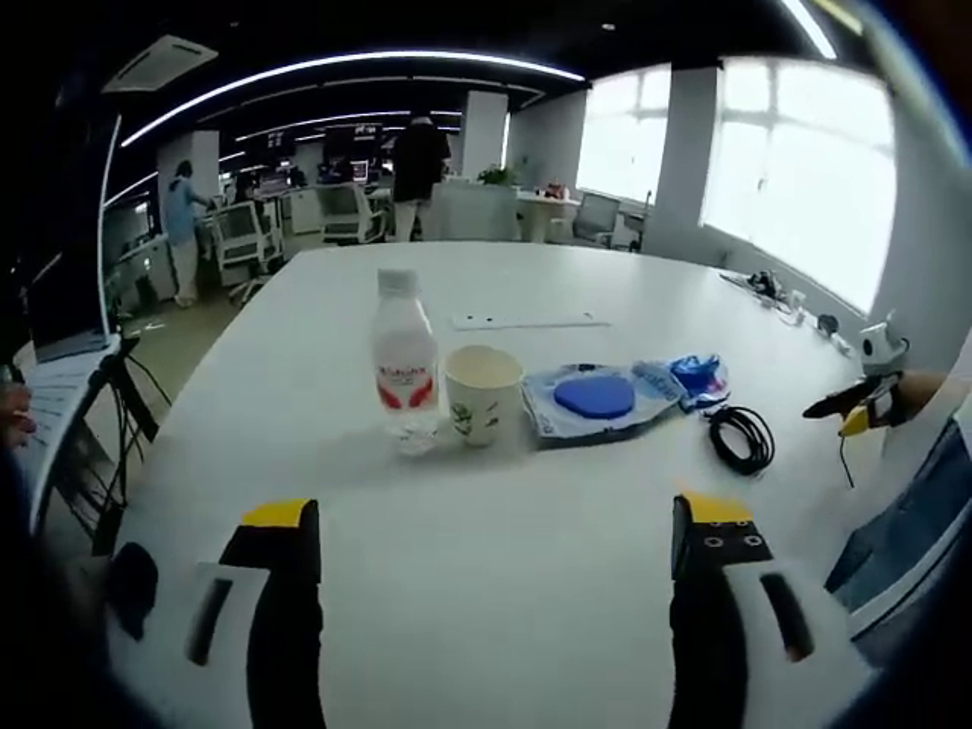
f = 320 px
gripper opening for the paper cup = 6.4 centimetres.
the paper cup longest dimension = 9.9 centimetres.
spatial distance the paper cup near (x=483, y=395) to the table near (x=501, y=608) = 17.4 centimetres.
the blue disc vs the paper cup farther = The blue disc.
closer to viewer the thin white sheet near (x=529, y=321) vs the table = The table.
